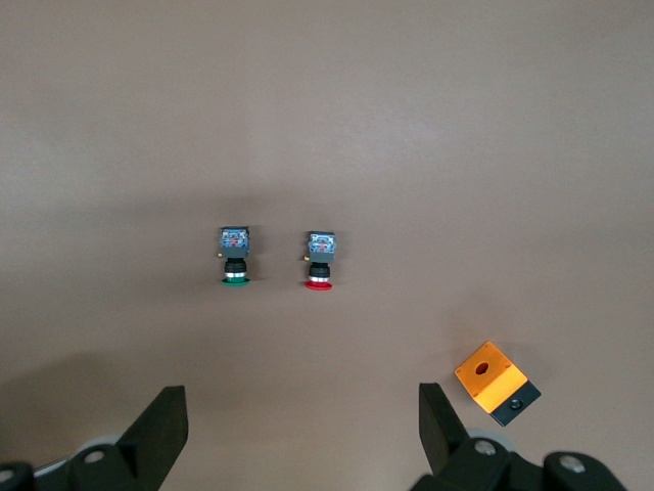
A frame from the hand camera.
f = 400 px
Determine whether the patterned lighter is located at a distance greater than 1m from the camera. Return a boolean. Not found
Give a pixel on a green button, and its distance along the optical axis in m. 235,257, 0.522m
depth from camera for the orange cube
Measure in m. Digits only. 0.528
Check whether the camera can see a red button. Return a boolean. True
